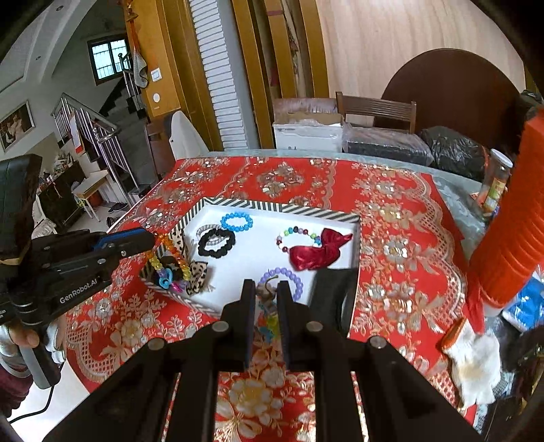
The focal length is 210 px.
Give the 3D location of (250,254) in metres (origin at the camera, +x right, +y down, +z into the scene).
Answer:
(-0.022, 0.037, 0.355)

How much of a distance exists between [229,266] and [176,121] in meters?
1.130

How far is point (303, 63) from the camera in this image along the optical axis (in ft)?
2.805

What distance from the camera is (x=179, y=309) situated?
11.58 inches

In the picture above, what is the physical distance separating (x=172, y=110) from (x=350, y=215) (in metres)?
1.306

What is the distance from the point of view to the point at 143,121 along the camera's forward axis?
2.852 meters

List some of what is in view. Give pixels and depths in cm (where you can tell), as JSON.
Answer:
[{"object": "red bow", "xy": [317, 253], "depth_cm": 30.8}, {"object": "blue bead bracelet", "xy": [237, 221]}, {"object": "rainbow bead bracelet", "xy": [168, 261]}, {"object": "black scrunchie", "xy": [216, 242], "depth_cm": 38.4}, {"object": "white glove", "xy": [476, 360]}, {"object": "multicolour bead bracelet", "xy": [297, 238]}]

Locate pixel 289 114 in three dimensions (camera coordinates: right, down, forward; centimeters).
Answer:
(12.3, -53.5, 83.3)

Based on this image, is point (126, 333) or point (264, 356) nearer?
point (264, 356)

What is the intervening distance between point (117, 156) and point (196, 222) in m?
2.318

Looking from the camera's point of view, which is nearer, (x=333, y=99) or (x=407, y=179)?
(x=407, y=179)

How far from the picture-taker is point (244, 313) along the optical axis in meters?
0.091

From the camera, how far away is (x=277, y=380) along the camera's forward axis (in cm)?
20.2

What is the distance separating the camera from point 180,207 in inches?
20.08

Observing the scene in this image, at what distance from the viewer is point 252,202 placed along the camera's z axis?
0.407 metres

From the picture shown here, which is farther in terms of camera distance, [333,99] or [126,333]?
[333,99]

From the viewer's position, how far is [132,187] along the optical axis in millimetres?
2173

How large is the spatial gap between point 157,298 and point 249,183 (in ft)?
1.188
